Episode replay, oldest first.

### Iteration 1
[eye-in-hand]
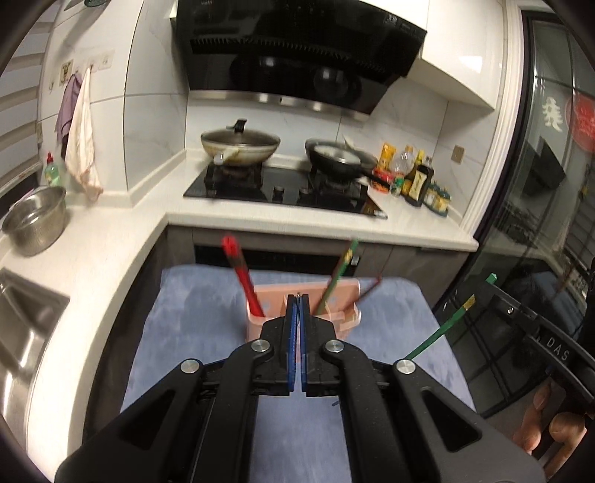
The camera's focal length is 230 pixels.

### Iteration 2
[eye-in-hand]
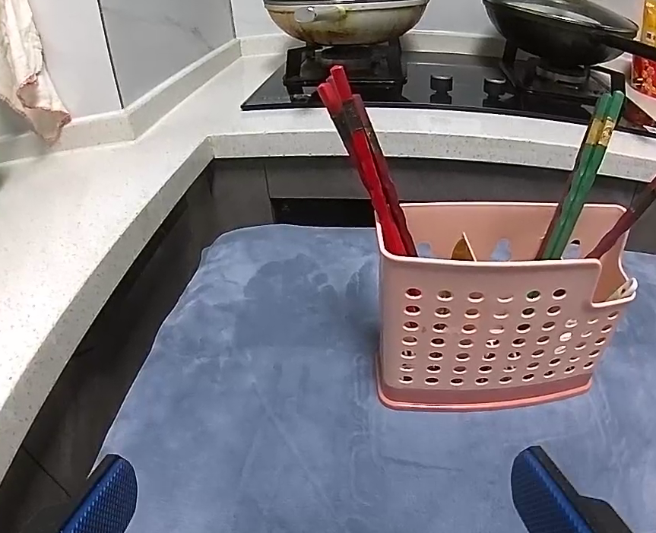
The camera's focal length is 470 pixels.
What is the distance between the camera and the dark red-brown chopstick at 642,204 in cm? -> 22.5cm.
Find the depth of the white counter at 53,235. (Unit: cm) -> 49.2cm.
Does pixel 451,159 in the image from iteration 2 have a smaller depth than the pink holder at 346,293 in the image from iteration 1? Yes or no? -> No.
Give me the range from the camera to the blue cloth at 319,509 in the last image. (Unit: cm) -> 29.0cm.
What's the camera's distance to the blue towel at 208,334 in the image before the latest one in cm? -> 39.5cm.
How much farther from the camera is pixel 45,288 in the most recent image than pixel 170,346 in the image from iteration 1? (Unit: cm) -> 5.9cm.
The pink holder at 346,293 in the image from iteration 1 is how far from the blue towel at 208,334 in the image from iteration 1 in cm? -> 27.4cm.
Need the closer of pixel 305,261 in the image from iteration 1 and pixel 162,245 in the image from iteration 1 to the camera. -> Pixel 162,245 in the image from iteration 1.
